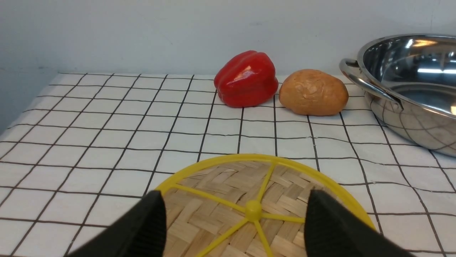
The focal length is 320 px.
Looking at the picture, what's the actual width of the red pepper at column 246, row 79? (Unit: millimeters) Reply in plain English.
Measured across, the red pepper at column 246, row 79 comes to 90 mm.

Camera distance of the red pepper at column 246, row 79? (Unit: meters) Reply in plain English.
The estimated depth of the red pepper at column 246, row 79 from the camera is 0.45 m.

